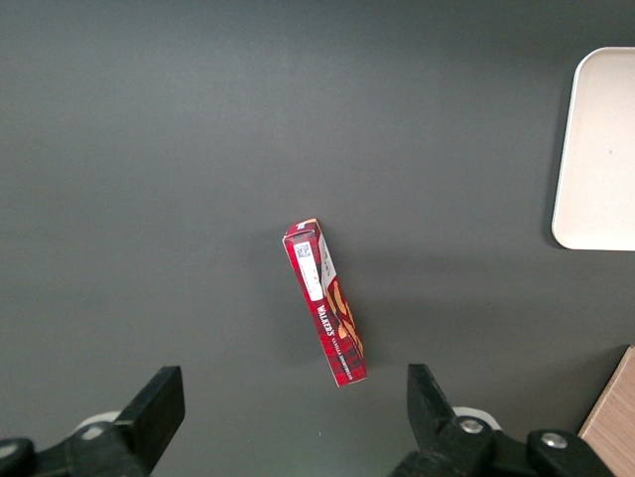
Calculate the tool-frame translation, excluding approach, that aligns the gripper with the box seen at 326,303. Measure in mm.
Right by 22 millimetres, down by 75 millimetres

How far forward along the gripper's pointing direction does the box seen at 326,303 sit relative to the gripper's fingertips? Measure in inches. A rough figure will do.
12 inches

